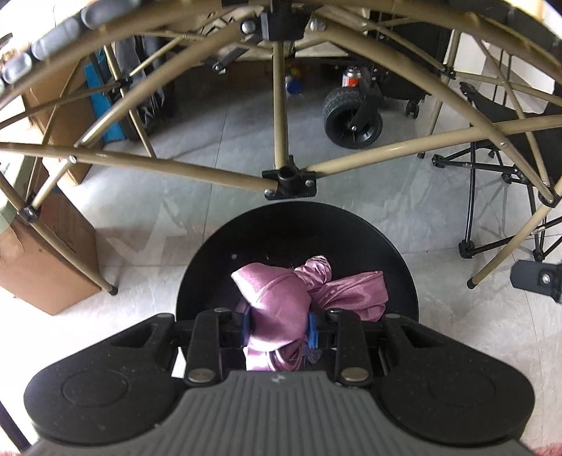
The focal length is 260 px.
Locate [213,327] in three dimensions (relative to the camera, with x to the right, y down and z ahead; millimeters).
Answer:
(-23, 32, 85)

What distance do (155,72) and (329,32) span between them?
0.122m

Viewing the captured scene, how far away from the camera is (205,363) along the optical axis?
64 millimetres

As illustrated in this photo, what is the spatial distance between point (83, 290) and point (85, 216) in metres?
0.292

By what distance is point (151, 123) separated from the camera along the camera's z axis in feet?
2.123

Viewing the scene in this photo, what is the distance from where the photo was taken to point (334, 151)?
0.725m

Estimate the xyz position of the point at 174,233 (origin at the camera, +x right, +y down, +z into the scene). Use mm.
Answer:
(-254, -2, 601)

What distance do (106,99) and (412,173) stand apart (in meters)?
1.039

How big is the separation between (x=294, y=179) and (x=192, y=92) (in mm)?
1057

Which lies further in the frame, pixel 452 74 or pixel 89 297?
pixel 89 297

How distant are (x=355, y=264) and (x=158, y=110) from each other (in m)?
0.673

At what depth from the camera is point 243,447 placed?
0.120 ft

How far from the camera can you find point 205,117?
2.869ft

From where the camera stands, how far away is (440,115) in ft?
2.757

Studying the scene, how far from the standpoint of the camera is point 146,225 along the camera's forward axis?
2.035 ft

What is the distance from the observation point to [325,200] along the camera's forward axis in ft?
2.056

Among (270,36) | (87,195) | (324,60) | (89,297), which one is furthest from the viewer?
(87,195)

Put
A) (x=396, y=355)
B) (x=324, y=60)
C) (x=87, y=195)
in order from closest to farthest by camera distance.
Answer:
(x=396, y=355)
(x=324, y=60)
(x=87, y=195)

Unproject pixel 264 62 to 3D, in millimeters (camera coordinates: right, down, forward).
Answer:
(-68, -781, 1007)

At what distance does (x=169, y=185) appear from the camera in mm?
691

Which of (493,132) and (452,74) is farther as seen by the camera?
(452,74)

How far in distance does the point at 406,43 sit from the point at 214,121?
0.678 metres

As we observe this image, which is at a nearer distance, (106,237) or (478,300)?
(478,300)
